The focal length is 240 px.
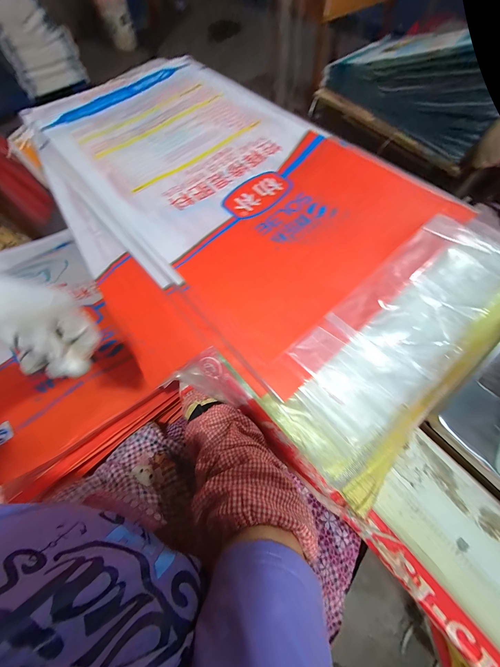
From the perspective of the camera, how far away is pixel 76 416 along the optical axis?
385 mm

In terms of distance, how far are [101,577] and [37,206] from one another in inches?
46.52

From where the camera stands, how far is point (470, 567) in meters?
0.257

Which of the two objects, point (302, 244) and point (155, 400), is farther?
point (155, 400)

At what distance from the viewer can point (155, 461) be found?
368mm

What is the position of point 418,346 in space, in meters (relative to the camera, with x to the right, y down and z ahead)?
(0.230, 0.017, 0.327)

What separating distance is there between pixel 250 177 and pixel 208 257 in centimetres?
21.5

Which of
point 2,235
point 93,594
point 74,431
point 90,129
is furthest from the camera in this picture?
point 2,235

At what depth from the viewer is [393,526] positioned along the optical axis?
0.275m

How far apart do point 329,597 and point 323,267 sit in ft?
1.628

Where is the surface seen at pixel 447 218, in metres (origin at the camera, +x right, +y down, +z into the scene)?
(0.334, -0.194, 0.406)

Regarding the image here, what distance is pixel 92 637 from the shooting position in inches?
5.57

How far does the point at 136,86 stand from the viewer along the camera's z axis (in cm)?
62.3

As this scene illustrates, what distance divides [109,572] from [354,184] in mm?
595

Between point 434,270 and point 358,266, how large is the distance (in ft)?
0.372

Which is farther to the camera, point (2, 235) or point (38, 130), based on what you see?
point (2, 235)

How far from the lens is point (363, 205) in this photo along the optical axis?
0.426 m

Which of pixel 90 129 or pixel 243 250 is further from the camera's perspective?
pixel 90 129

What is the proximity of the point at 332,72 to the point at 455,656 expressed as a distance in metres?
2.384

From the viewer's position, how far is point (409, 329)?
0.336 m

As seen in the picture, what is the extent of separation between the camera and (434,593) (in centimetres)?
24.9

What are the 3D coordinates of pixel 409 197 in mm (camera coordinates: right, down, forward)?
(284, -243, 429)

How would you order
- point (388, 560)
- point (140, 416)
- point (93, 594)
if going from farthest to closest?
point (140, 416)
point (388, 560)
point (93, 594)
